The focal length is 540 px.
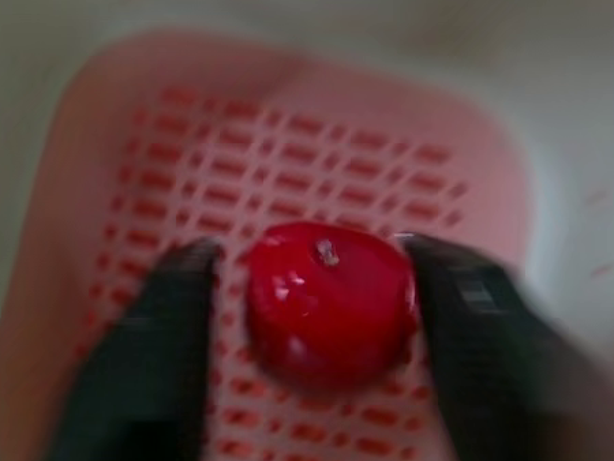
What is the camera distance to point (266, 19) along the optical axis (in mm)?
120

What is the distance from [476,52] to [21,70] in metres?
0.102

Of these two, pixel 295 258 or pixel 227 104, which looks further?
pixel 227 104

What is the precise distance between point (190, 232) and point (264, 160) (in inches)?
1.03

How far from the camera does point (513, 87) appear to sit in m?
0.126

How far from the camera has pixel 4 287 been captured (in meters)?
0.127

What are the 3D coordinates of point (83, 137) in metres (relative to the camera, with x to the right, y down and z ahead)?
(-0.057, -0.024, 0.130)

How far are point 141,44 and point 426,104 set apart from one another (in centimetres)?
7.2

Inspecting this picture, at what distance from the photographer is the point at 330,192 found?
13.7cm

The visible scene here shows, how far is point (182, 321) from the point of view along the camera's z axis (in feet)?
0.228

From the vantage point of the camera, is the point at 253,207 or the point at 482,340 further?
the point at 253,207

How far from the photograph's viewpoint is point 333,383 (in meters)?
0.090

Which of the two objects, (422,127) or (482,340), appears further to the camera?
(422,127)

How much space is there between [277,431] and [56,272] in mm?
68

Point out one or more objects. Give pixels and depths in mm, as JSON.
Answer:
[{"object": "loose cherry", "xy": [333, 306], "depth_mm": 84}, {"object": "red colander", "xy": [277, 141], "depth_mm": 135}]

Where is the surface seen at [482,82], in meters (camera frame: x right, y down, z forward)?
(0.042, -0.035, 0.129)

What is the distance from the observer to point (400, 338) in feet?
0.295

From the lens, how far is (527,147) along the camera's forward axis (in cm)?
13.3
